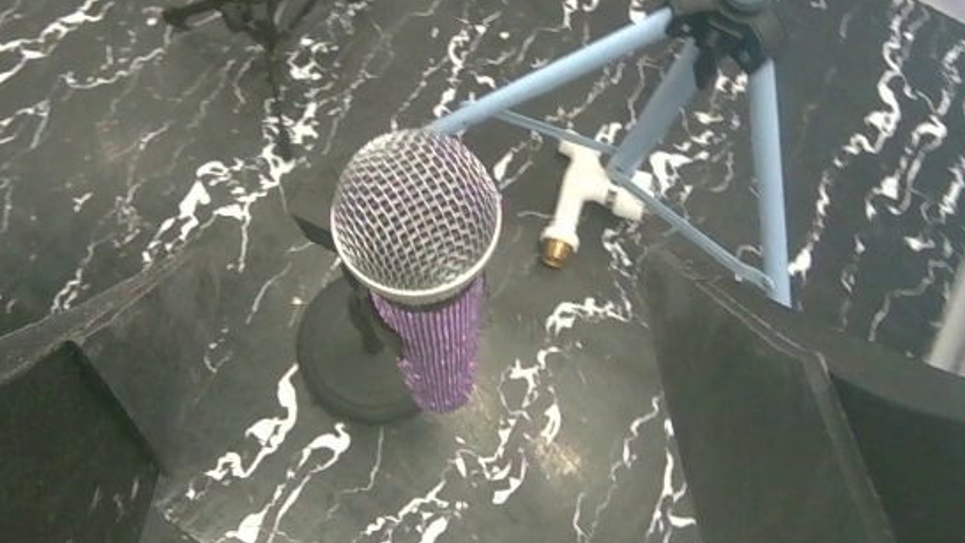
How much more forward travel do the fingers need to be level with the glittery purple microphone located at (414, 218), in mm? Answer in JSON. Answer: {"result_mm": 45}
